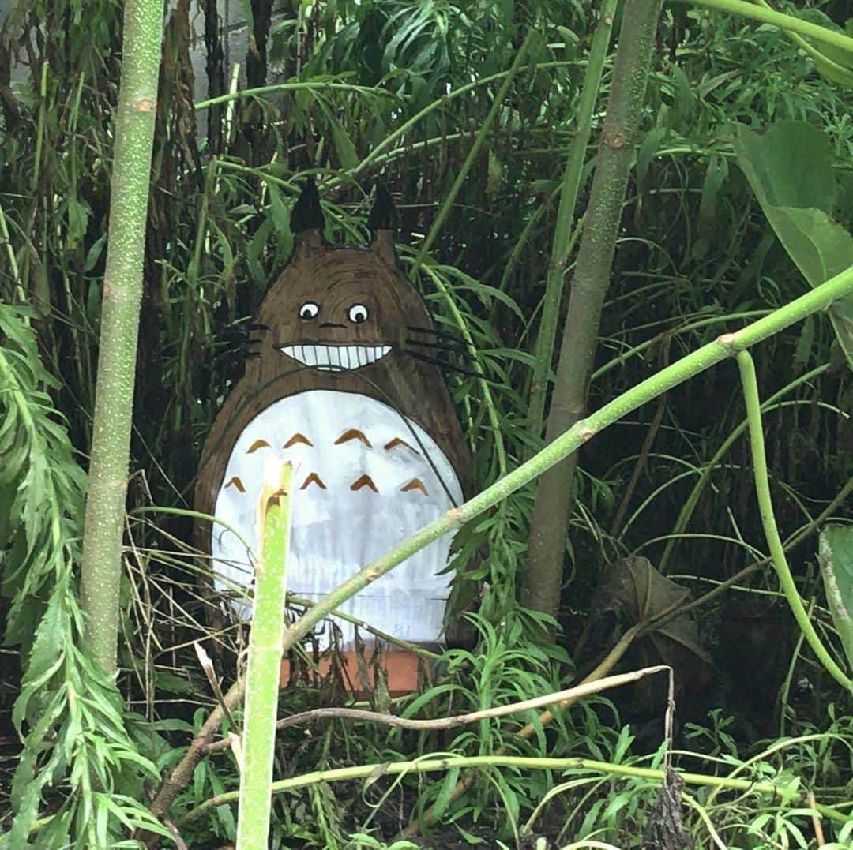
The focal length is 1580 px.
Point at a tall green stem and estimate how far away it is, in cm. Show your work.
Pixel: (470, 155)
Endpoints: (411, 276), (533, 29)
Span in pixels = √((533 − 411)² + (276 − 29)²) = 275 px
Actual span ≈ 33.9 cm
Distance = focal length × actual span / span in pixels = 1580 × 33.9 / 275 = 194.8 cm
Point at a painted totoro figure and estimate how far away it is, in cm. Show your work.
Pixel: (342, 432)
Endpoints: (311, 182), (349, 643)
Span in pixels = √((349 − 311)² + (643 − 182)²) = 463 px
Actual span ≈ 56.8 cm
Distance = focal length × actual span / span in pixels = 1580 × 56.8 / 463 = 193.8 cm
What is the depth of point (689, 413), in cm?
215.1
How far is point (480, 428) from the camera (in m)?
1.957
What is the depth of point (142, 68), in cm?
148.1
